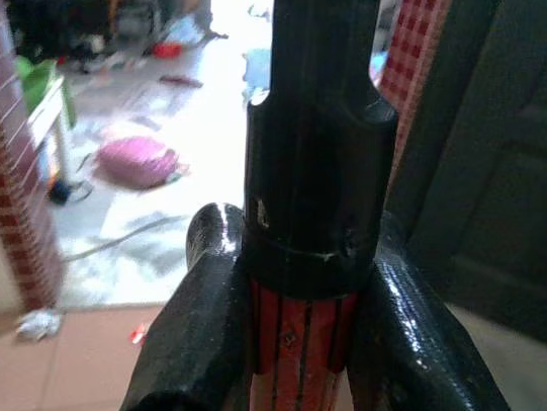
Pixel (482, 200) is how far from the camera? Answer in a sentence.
I'd say 103.5 centimeters.
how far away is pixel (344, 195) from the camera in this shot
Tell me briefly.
6.0 centimeters.
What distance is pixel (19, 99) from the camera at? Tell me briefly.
87.3 centimeters, roughly.
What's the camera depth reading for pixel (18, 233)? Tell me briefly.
89.9 centimeters from the camera.
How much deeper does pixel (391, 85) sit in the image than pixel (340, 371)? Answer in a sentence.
That's about 97.6 centimeters.
